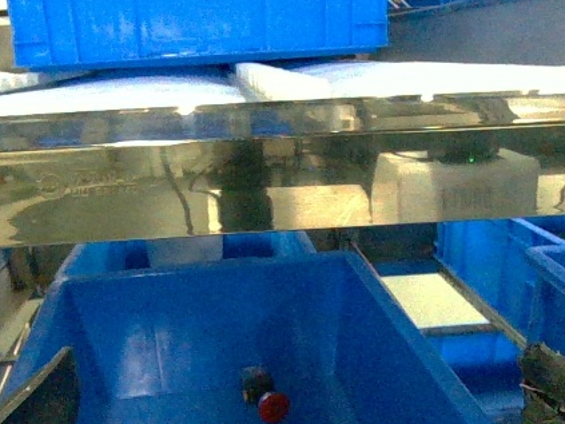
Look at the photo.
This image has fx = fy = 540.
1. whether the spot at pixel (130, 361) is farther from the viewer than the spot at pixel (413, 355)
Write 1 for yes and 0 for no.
1
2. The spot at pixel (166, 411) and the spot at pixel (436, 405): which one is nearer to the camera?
The spot at pixel (436, 405).
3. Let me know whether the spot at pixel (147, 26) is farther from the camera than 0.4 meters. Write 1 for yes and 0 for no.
1
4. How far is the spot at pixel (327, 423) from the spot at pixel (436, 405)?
0.221 meters.
